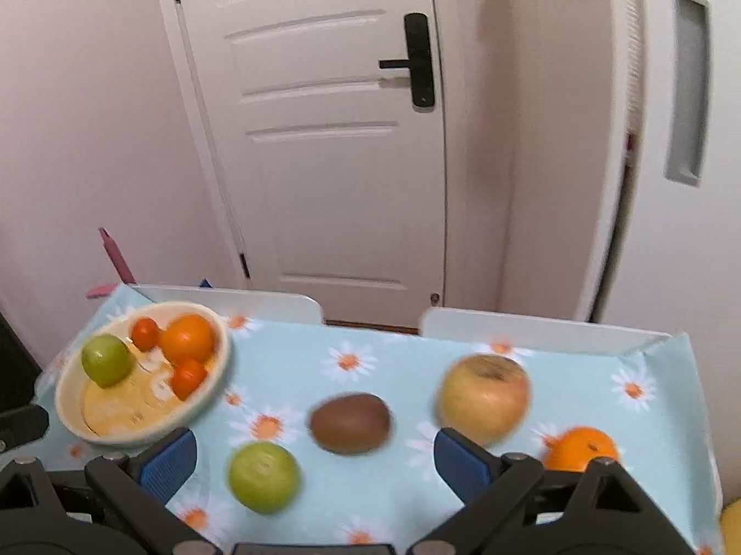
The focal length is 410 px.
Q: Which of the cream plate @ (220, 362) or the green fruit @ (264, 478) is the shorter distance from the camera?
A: green fruit
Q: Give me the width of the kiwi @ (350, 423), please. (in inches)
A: 2.5
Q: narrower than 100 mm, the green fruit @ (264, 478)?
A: Yes.
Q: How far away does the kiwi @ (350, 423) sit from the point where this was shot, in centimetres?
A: 29.7
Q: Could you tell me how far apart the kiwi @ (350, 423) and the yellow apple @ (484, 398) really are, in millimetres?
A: 100
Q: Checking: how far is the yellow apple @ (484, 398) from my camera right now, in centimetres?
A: 26.3
